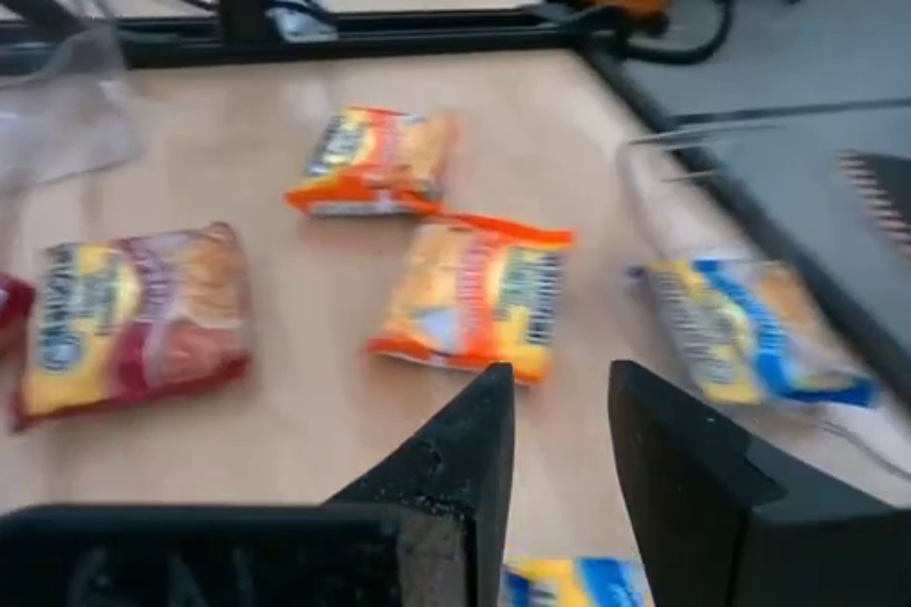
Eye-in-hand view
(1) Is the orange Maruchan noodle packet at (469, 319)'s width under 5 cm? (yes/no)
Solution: No.
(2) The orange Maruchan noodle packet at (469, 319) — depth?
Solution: 35.4 cm.
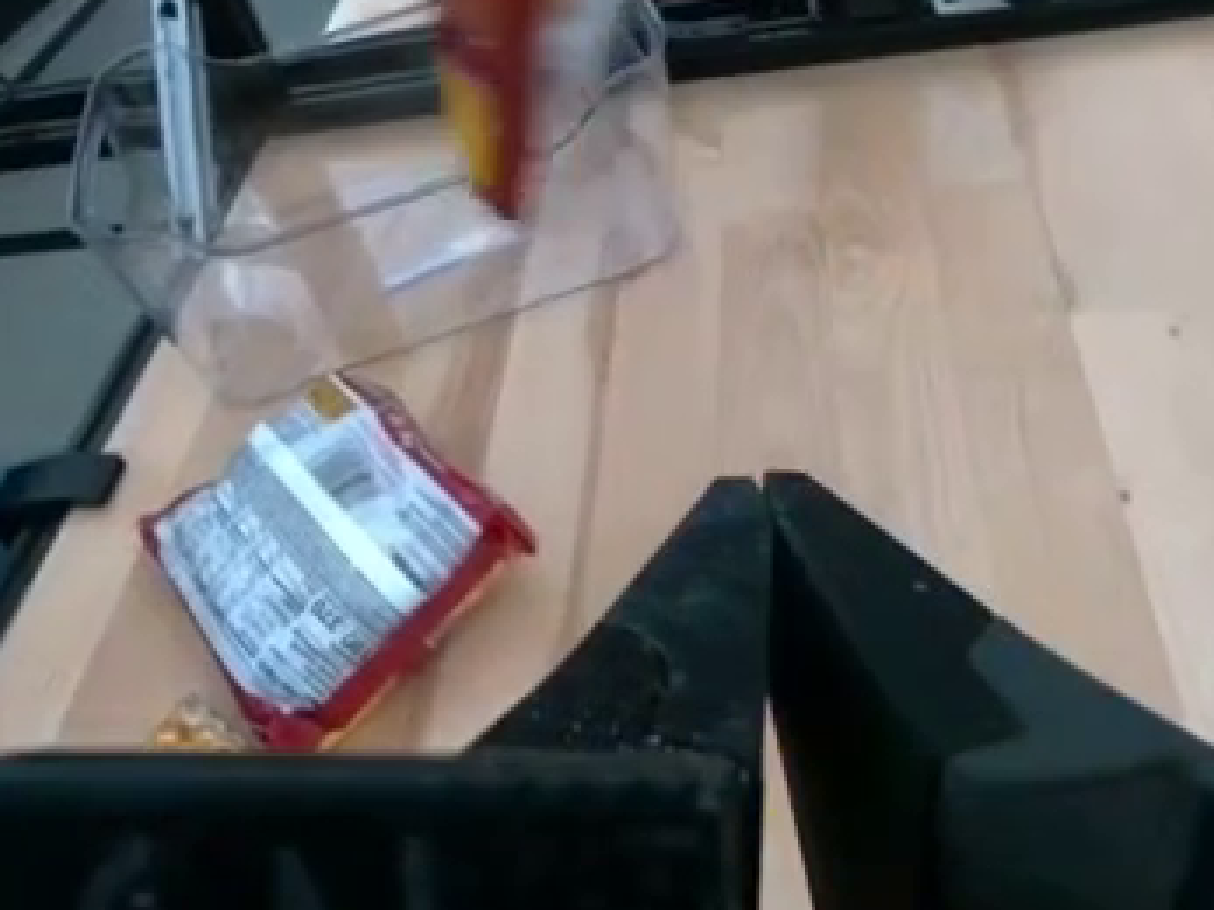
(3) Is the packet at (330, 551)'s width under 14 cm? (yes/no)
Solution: Yes.
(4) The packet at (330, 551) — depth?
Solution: 38.0 cm.
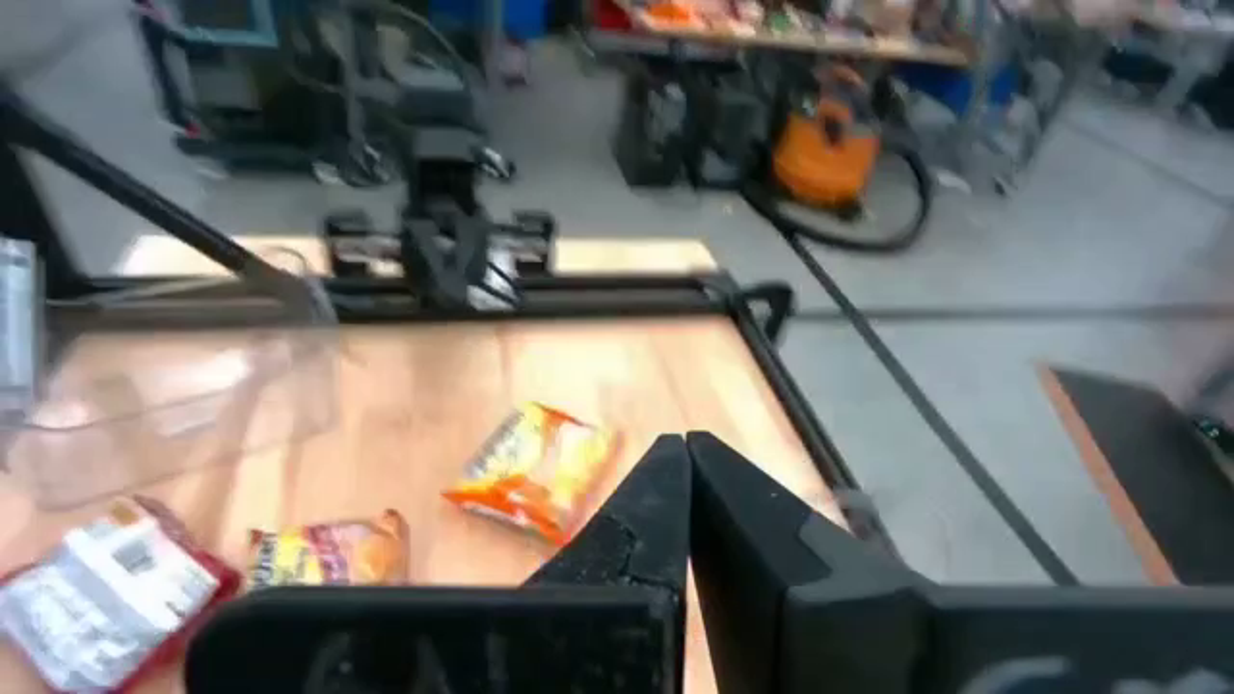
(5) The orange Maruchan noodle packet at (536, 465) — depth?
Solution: 53.2 cm.
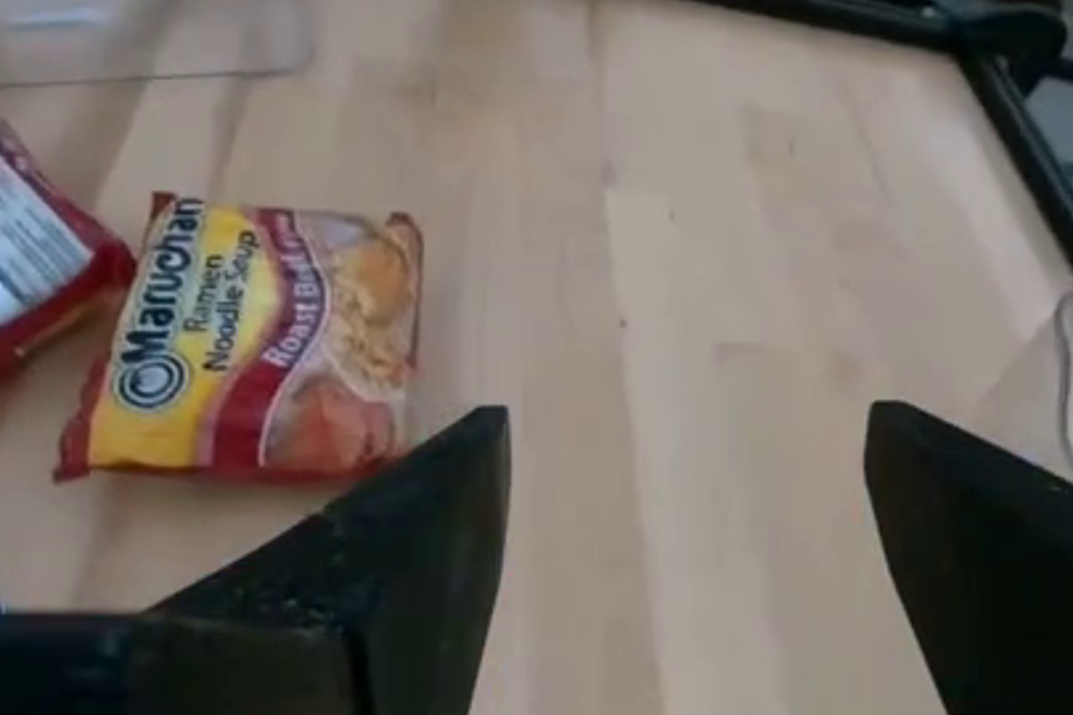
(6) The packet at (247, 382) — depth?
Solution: 28.9 cm.
